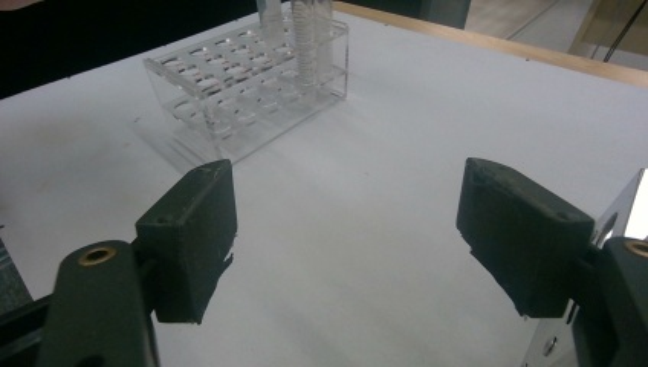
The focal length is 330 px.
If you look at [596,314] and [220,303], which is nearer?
[596,314]

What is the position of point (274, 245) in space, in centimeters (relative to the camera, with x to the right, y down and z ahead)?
(-3.2, 4.0, 21.6)

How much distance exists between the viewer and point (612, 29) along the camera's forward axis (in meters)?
1.174

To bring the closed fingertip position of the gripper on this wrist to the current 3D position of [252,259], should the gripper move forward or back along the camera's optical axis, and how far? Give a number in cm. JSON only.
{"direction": "forward", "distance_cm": 9.6}

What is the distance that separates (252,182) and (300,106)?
0.095 metres

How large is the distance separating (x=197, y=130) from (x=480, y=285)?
0.221 m

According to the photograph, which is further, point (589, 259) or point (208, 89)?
point (208, 89)

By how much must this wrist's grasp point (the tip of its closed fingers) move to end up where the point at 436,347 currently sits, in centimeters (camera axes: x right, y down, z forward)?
(4.8, 7.7, 5.5)

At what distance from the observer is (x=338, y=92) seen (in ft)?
1.119

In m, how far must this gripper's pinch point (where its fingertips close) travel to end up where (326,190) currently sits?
0.137

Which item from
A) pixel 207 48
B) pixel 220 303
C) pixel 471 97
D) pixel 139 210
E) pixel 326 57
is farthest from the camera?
pixel 471 97

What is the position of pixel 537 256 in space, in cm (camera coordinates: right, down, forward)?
(4.8, 1.6, 7.4)

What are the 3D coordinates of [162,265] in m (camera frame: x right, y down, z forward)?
(-0.034, 0.018, 0.071)

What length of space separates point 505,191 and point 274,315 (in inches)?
5.59

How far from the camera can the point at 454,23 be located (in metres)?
1.817

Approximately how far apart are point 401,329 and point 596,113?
0.962 ft

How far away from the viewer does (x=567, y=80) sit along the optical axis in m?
0.357

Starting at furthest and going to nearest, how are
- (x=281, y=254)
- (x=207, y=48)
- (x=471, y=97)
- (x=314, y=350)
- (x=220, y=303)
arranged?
(x=471, y=97) → (x=207, y=48) → (x=281, y=254) → (x=220, y=303) → (x=314, y=350)

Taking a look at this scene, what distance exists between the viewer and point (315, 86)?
31.0cm

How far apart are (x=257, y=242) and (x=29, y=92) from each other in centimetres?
35.7

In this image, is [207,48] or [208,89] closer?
[208,89]

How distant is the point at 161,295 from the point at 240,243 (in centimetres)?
14.6

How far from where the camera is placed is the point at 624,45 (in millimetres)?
1161

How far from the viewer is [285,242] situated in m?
0.217

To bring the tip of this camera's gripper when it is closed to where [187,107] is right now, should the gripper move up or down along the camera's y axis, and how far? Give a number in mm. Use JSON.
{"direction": "up", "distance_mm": 66}

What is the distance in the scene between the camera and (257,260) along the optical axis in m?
0.208

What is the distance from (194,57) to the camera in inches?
10.36
